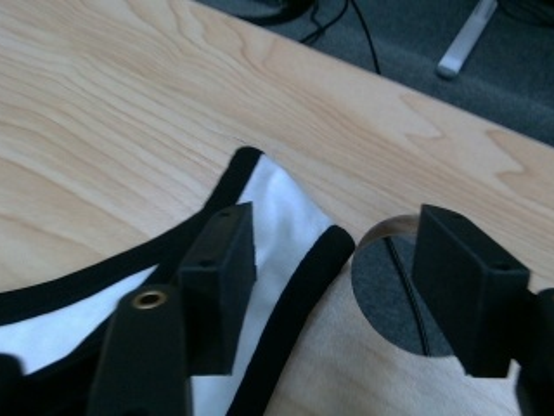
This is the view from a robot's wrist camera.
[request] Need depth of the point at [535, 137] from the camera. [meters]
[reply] 1.063 m
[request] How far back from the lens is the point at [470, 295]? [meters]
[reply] 0.071 m
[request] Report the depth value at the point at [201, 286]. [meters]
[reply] 0.069 m
